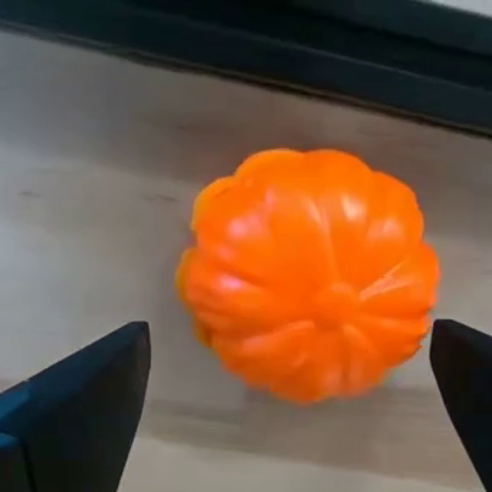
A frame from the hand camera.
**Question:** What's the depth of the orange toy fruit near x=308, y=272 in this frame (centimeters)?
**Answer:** The distance between the lens and the orange toy fruit near x=308, y=272 is 8 centimeters.

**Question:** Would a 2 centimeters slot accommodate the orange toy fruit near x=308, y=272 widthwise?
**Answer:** No.

